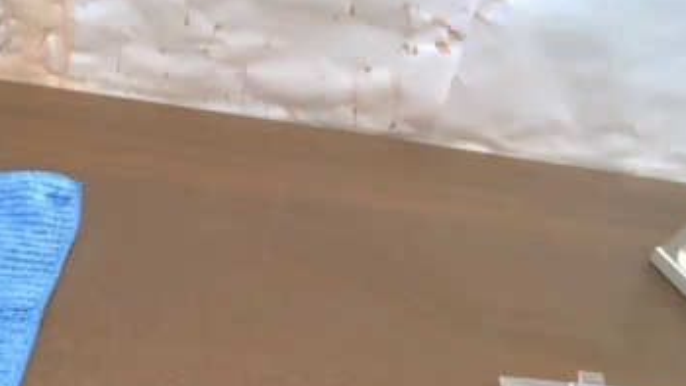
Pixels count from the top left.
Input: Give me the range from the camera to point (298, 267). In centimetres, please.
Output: 42.3cm.
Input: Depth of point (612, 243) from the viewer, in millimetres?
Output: 581mm.
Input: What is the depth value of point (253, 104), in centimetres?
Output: 61.3cm.
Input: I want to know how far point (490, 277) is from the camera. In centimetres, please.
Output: 47.9cm.
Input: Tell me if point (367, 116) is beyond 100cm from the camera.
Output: Nope.
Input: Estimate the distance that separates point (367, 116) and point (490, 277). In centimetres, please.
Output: 22.8cm.
